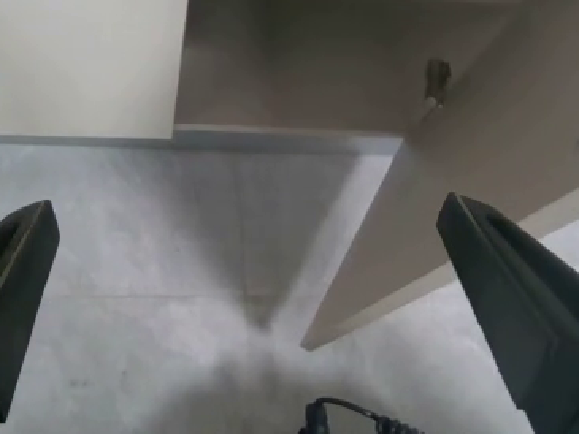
<question>How far would I have to move to get from the spot at pixel (207,5) to the spot at pixel (186,319) in a straight line? [cm]</question>
<answer>Somewhere around 50.8 centimetres.</answer>
<question>How far would I have to move to get from the spot at pixel (389,94) to the spot at pixel (113,395) in a straight line? [cm]</question>
<answer>Somewhere around 63.5 centimetres.</answer>
<question>How far would I have to move to get from the spot at pixel (286,281) to the spot at pixel (105,285) in a straight line? [cm]</question>
<answer>Somewhere around 28.2 centimetres.</answer>
<question>The spot at pixel (32,91) further away than the spot at pixel (186,319)? Answer yes or no.</question>
<answer>No</answer>
<question>Nearer to camera: the spot at pixel (389,94), or the spot at pixel (105,285)?</question>
<answer>The spot at pixel (105,285).</answer>
<question>For this image, is the spot at pixel (207,5) less than 40 centimetres away from the camera? Answer yes or no.</question>
<answer>No</answer>
<question>What distance is the spot at pixel (286,281) from the camera at? [cm]</question>
<answer>Close to 83.1 centimetres.</answer>
